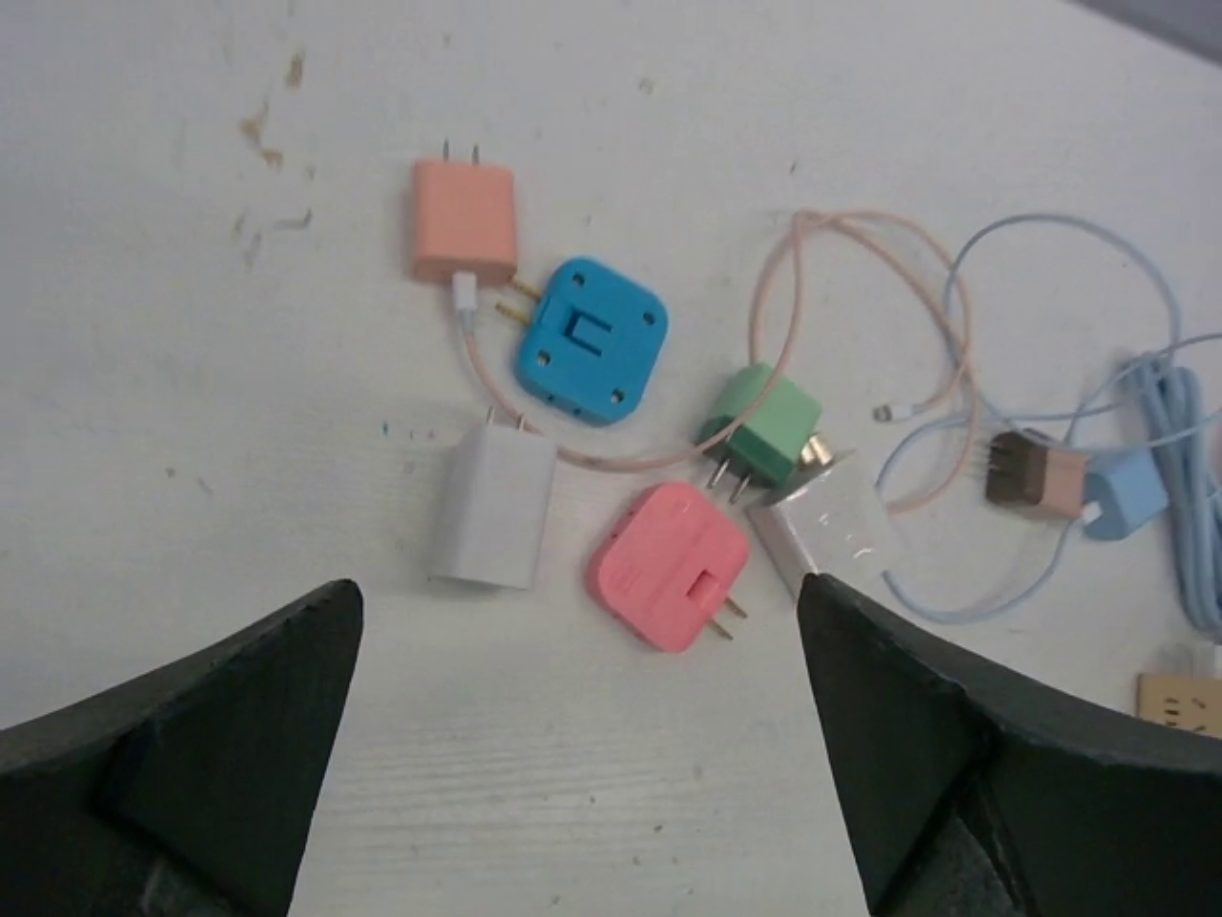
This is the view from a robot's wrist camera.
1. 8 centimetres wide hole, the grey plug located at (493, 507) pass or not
Yes
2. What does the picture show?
Several colourful plugs, adapters and charging cables lie on a scuffed white surface in front of two dark gripper fingers.
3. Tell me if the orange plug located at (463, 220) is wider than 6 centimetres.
No
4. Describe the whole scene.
A worn white surface holds plugs and adapters in orange-pink, blue, white, green, pink and brown. Pink and pale blue cables loop across the right side, and a tan socket is partly visible at the right edge. Two dark gripper fingers reach in from the bottom corners.
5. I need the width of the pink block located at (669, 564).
It measures about 5.9 centimetres.
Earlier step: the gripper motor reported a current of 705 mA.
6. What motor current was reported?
The gripper motor reported 705 mA.
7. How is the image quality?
The image is somewhat soft and dimly lit, but the main objects are clear.
